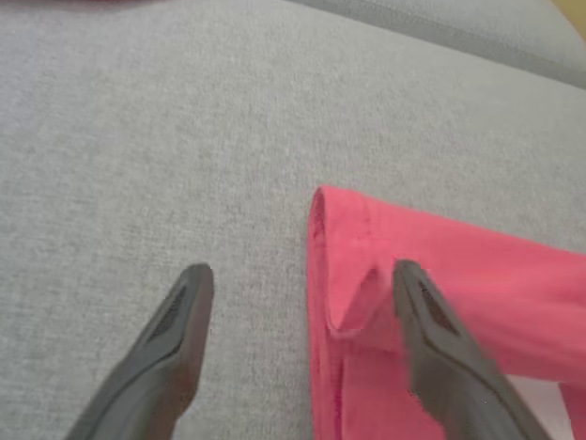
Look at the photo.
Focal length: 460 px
am i right that the spot at (211, 72) is further from camera than the spot at (422, 364)
(Y/N) Y
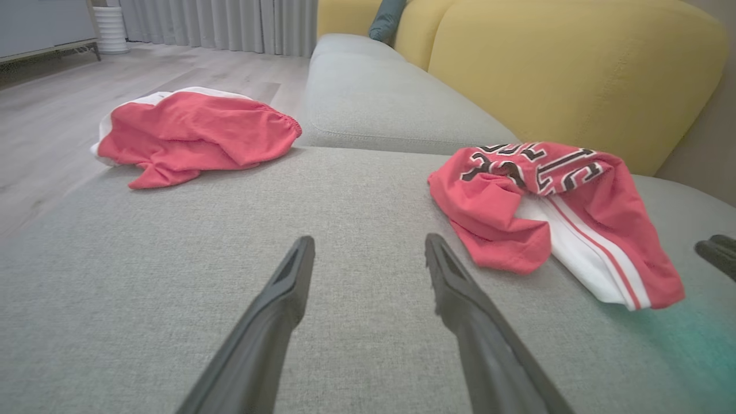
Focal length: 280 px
am i right that the spot at (294, 56) is further from camera than the spot at (639, 322)
(Y/N) Y
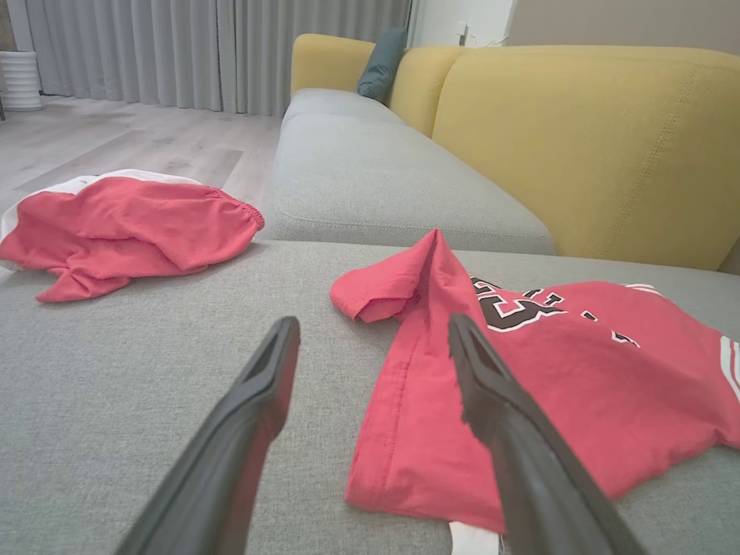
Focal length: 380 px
am i right that the spot at (368, 369) is further from camera than the spot at (506, 474)
(Y/N) Y
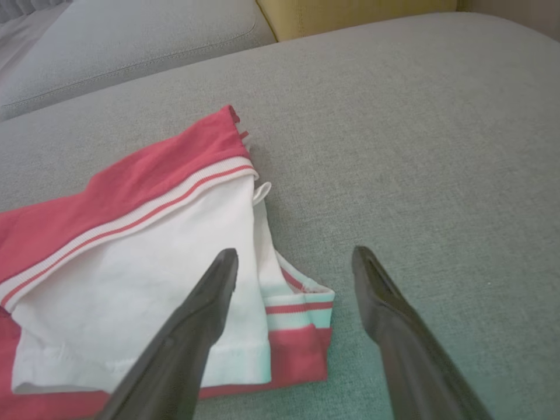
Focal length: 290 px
am i right that the spot at (368, 358) is further from camera than the spot at (111, 149)
(Y/N) N
